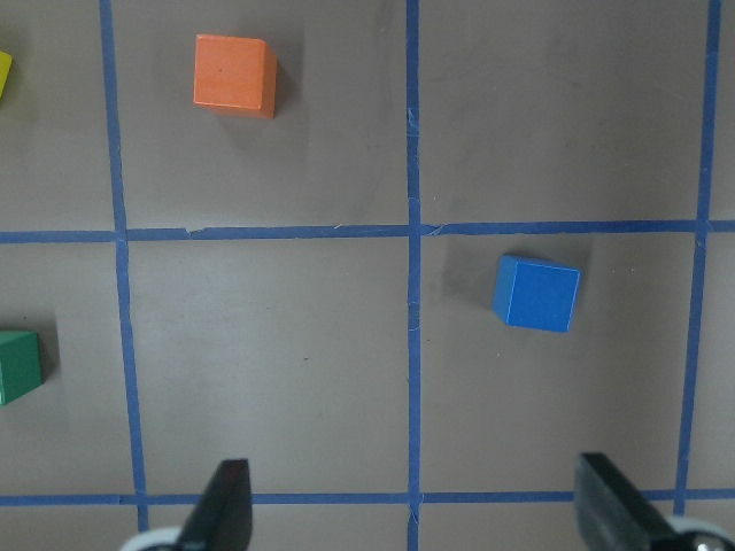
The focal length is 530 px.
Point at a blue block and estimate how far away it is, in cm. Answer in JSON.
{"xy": [534, 289], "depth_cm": 39.5}
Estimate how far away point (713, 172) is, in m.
0.430
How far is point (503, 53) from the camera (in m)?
0.419
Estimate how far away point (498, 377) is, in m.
0.458
